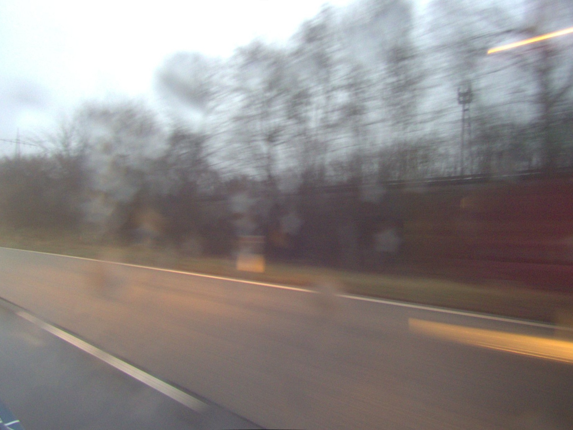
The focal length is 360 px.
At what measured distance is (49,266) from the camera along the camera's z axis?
10.9 metres

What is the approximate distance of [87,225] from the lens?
2435cm

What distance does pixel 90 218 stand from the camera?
2612cm

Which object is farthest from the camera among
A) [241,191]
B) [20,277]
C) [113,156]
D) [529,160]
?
[113,156]

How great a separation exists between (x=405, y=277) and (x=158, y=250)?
1171 centimetres

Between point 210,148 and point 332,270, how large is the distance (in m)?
15.4

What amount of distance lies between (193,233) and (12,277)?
8.60 m

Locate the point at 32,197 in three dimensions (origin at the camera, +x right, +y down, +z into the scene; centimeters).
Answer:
(-2346, -159, 3171)

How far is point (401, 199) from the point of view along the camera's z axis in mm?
11739

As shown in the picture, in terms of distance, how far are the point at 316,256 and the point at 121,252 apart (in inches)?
351

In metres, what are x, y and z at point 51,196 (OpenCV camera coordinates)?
(-19.42, -1.47, 28.54)

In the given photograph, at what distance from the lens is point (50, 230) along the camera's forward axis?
27.0 metres

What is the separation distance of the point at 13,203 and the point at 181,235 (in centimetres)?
2305

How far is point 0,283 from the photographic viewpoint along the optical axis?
815 cm

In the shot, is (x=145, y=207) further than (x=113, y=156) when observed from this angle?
No

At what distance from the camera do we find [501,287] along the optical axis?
8125 millimetres

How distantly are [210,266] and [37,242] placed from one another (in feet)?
61.3

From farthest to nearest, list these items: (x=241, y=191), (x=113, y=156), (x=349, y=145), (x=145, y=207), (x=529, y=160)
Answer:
1. (x=113, y=156)
2. (x=145, y=207)
3. (x=241, y=191)
4. (x=349, y=145)
5. (x=529, y=160)

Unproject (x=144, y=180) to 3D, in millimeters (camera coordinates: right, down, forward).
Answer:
(-9947, -2386, 24485)

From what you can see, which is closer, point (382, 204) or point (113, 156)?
point (382, 204)

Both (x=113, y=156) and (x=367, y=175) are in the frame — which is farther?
(x=113, y=156)

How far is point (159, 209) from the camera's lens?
864 inches

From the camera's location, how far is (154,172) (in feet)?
66.7
